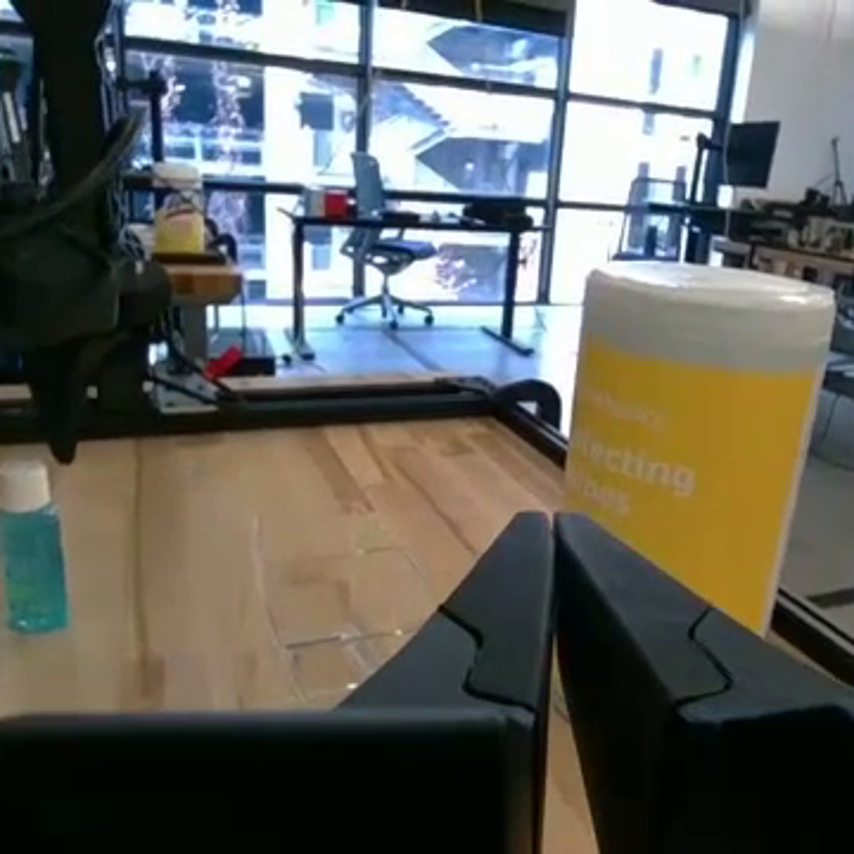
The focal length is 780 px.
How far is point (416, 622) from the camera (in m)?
0.450
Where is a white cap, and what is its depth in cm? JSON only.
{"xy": [24, 489], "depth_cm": 38.2}
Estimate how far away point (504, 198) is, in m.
4.800
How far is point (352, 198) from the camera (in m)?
4.469
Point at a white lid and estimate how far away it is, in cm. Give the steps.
Location: (682, 311)
Opposite edges: (584, 304), (832, 327)
Span in pixels = √((832 - 584)² + (327 - 304)²) = 249 px
Physical span ≈ 9.9 cm
Depth = focal length × physical span / span in pixels = 780 × 9.9 / 249 = 31.0 cm
